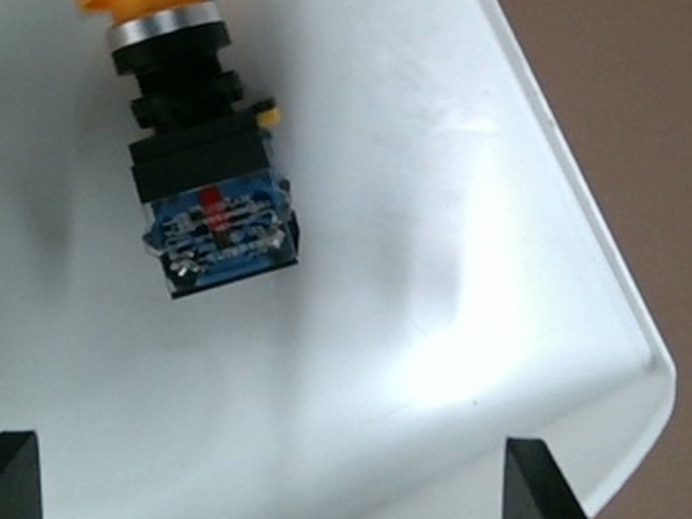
Sideways adjustment for the button at (188,135) (cm)?
left 2.3 cm
find the forward offset of the button at (188,135) from the fingertips along the gripper's pointing direction
[cm]
3.5 cm
